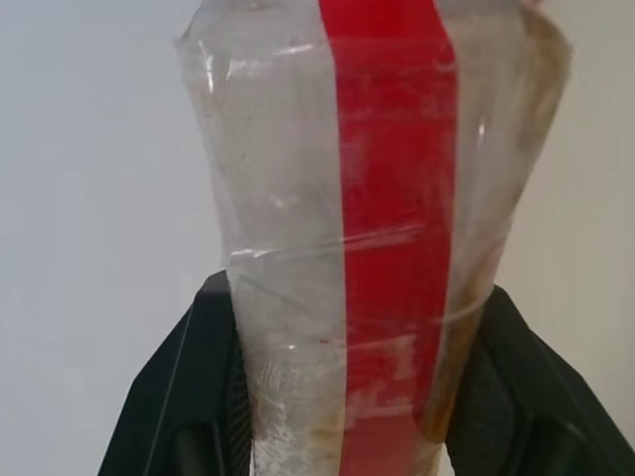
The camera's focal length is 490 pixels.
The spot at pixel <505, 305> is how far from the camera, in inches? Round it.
3 in

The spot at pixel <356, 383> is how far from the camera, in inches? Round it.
3 in

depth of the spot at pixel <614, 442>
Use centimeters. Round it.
7 cm

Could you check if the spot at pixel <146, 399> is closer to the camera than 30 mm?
No

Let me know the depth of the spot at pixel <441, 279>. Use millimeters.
62 mm

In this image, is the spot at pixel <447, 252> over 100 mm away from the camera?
No

